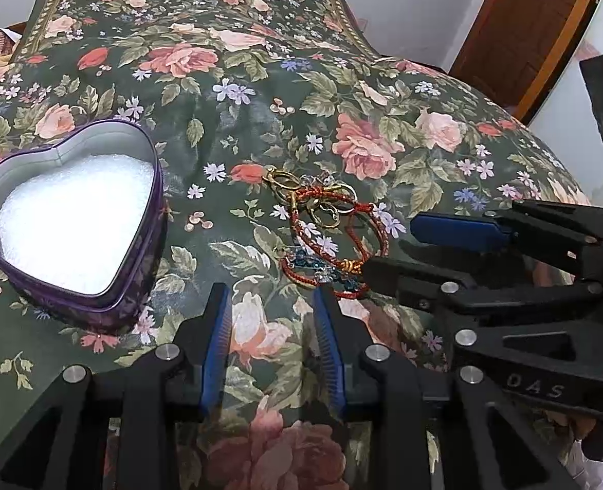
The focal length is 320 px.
[request] Locate an open purple heart-shaped tin and estimate the distance from the camera (metres).
[reply] (x=72, y=217), 0.115 m
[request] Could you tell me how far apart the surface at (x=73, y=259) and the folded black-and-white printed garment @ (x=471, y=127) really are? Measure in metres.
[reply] I'd need a view that shows the folded black-and-white printed garment, and this one doesn't.
